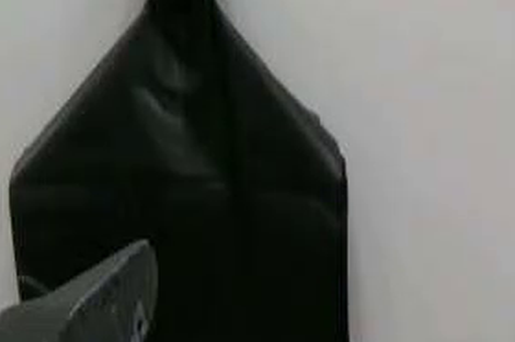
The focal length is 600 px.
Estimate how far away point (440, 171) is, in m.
0.559
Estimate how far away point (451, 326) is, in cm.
58.2
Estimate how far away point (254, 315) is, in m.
0.546
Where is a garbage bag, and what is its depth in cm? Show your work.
Location: (179, 149)
Opposite edges: (12, 214), (346, 210)
Apparent size = sqrt((346 - 12)^2 + (214 - 210)^2) = 334 px
Actual size: about 29.2 cm
Depth = focal length * actual size / apparent size = 600 * 29.2 / 334 = 52.5 cm
